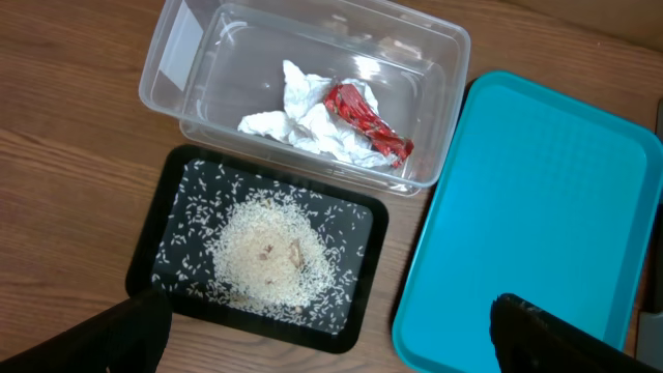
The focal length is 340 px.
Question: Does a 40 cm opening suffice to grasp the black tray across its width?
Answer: Yep.

